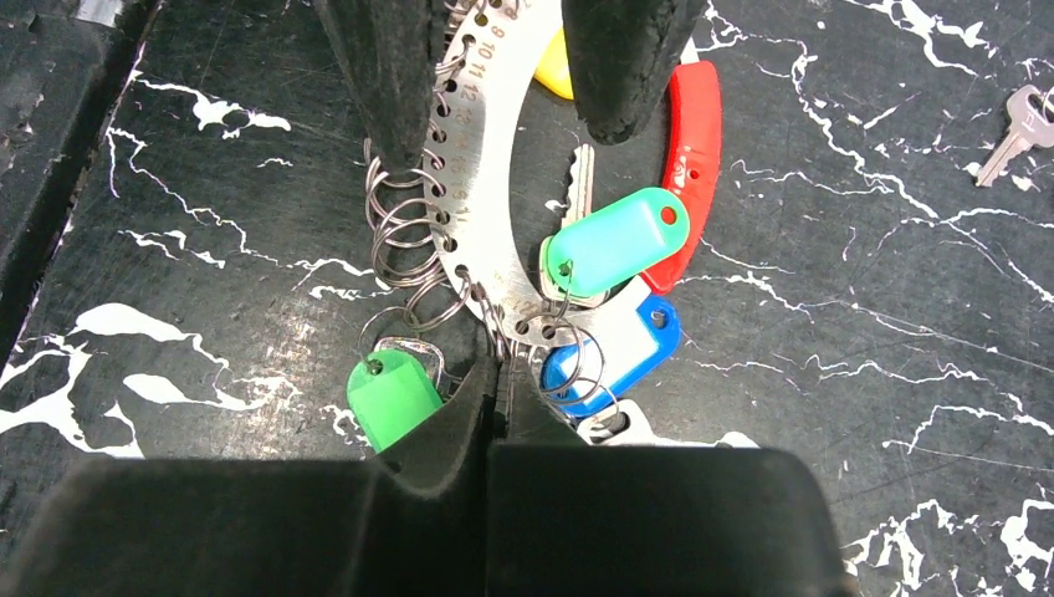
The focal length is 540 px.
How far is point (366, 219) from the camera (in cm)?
15.8
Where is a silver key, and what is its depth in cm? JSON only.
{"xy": [1029, 133], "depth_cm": 21.0}
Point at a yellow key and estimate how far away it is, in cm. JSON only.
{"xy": [551, 74], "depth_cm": 16.8}
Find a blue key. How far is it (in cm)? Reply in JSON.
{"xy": [638, 345], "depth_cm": 16.3}
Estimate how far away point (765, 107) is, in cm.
19.0
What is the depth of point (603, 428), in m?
0.16
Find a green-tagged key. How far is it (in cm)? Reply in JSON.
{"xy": [627, 235], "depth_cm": 15.9}
